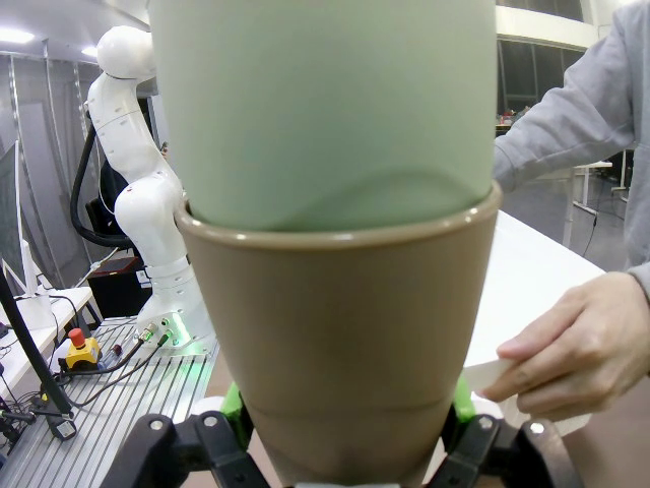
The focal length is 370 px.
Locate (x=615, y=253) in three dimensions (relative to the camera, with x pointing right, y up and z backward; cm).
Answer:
(253.8, 1.6, -246.1)

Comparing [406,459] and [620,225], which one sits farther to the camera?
[620,225]

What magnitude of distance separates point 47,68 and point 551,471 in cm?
456.9

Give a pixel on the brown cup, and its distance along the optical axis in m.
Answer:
(345, 336), 0.067 m

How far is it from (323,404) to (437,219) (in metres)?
0.05

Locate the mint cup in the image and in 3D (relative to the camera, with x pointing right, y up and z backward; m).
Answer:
(325, 103), at (0.000, 0.023, -0.051)

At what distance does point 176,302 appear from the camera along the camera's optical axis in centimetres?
79.0

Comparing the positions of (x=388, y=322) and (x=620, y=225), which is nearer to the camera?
(x=388, y=322)

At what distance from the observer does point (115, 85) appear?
0.59 m

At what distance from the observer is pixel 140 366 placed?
72.5cm

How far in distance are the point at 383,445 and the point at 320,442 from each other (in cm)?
1.7

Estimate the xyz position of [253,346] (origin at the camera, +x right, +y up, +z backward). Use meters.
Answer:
(-0.015, -0.019, -0.074)

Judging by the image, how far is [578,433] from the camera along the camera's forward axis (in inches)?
12.03

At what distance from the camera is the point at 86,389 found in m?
0.68

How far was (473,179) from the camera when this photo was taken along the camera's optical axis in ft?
0.20

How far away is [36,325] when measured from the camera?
73.1 centimetres

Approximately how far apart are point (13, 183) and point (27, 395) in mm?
493

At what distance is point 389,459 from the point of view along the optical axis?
91mm
